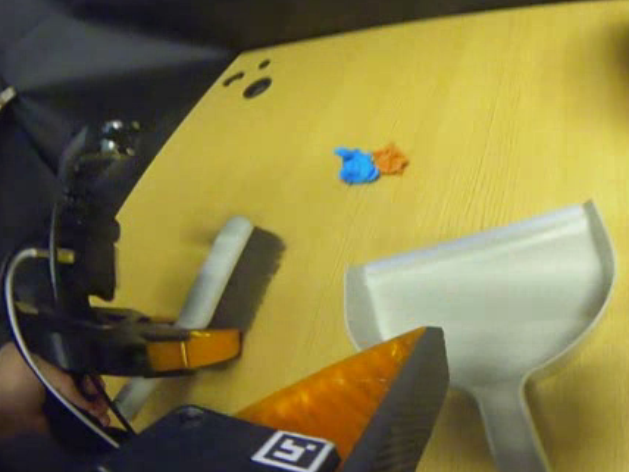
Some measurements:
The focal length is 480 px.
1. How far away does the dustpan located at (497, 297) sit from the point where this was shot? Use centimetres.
30.9
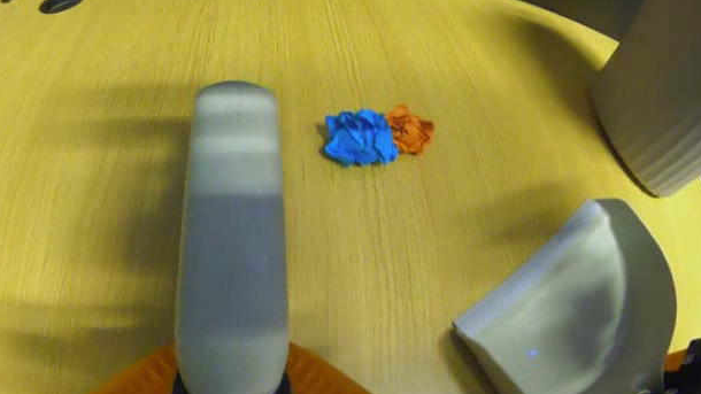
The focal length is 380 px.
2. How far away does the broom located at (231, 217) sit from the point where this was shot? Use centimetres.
11.3
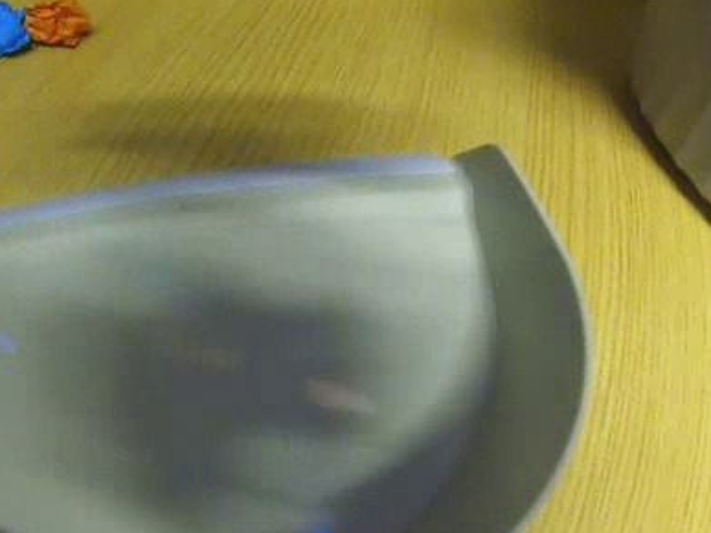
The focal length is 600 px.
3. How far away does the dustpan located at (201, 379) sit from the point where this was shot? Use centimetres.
14.4
